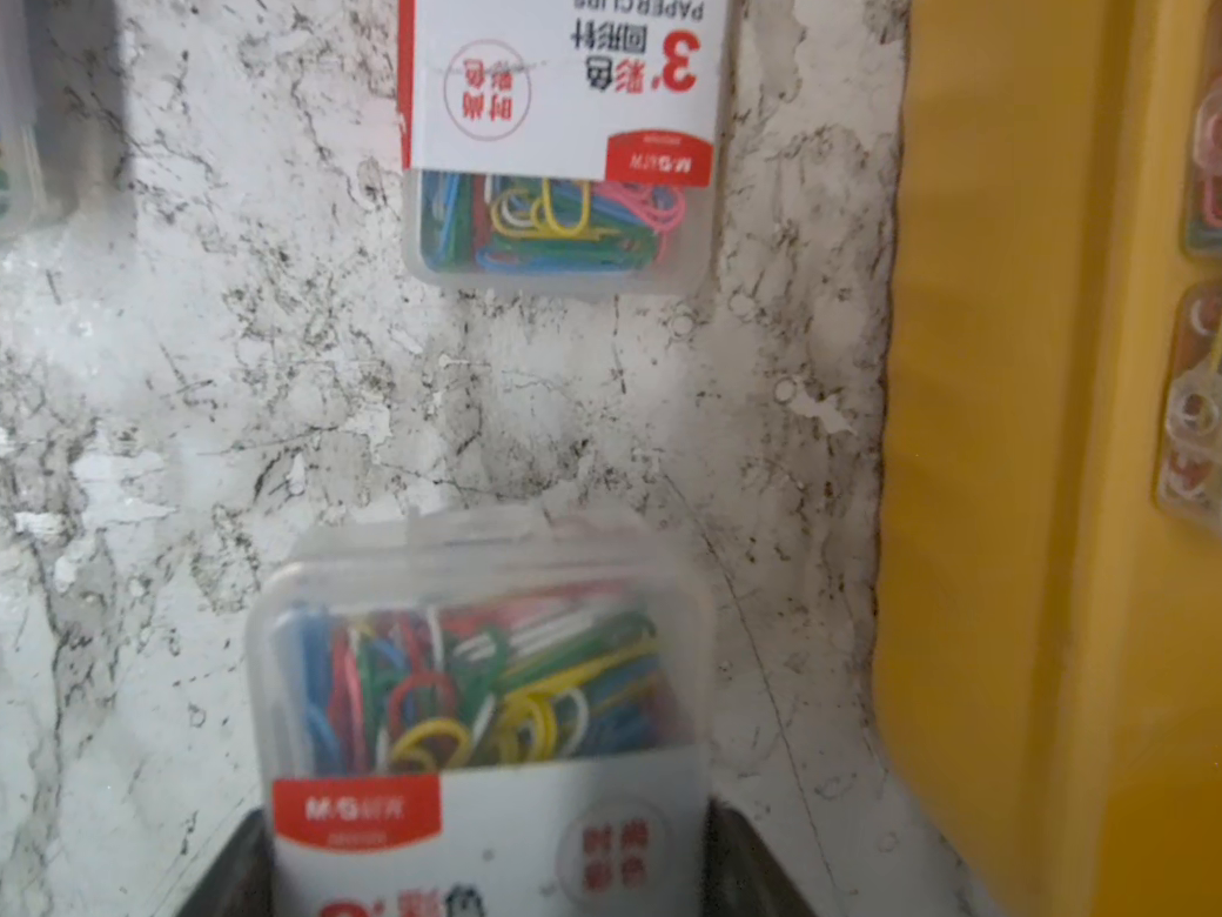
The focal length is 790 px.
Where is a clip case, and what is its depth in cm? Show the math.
Location: (479, 676)
Edges: (273, 837), (704, 819)
Size in pixels = sqrt((704 - 273)^2 + (837 - 819)^2) = 431 px
Physical size ≈ 4.7 cm
Depth = focal length * physical size / size in pixels = 790 * 4.7 / 431 = 8.6 cm
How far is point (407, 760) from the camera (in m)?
0.084
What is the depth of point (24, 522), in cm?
14.7
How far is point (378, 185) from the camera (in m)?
0.145
